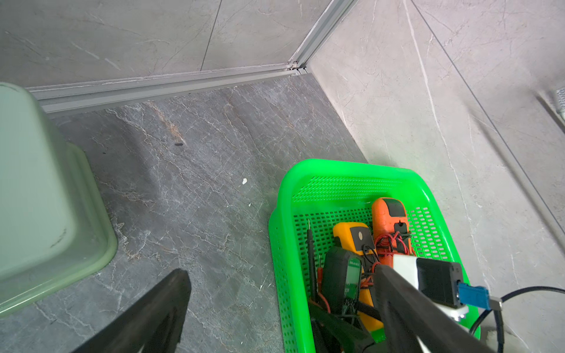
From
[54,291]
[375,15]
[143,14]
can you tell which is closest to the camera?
[54,291]

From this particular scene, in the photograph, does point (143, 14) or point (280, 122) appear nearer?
point (143, 14)

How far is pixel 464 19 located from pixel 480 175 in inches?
10.83

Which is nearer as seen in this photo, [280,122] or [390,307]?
[390,307]

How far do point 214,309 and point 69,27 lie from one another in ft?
1.081

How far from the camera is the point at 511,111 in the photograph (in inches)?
13.46

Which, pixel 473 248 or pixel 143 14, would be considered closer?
pixel 143 14

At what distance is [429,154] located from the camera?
0.442m

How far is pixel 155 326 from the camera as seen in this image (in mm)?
67

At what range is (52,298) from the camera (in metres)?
0.162

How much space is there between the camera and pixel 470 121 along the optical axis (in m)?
0.380

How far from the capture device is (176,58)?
33.0cm

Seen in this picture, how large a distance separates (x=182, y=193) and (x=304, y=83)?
371mm

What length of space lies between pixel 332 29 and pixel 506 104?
368mm

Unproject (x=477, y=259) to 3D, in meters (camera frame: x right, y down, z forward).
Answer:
(0.447, 0.197, 0.453)

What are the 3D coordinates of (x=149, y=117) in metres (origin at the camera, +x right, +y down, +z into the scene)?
(-0.173, -0.062, 0.257)

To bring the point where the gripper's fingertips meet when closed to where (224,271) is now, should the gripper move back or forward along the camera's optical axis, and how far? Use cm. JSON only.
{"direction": "forward", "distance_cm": 14.1}

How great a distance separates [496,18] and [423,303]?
475 mm

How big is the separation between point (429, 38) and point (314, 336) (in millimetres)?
500

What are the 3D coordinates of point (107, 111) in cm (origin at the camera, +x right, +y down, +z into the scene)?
(-20.7, -6.3, 23.3)

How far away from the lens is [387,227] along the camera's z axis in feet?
1.048

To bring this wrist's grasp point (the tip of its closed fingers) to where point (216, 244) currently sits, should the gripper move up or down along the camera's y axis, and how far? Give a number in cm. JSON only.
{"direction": "down", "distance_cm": 3.7}

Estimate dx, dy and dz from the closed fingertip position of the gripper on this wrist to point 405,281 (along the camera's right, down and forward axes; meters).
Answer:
(0.050, -0.008, -0.016)

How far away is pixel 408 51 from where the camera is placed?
405 mm

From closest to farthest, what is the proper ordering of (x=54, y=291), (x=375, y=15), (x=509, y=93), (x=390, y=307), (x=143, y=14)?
(x=390, y=307)
(x=54, y=291)
(x=143, y=14)
(x=509, y=93)
(x=375, y=15)

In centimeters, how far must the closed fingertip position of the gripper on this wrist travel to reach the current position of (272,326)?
19.8

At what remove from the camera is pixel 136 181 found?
0.731 ft
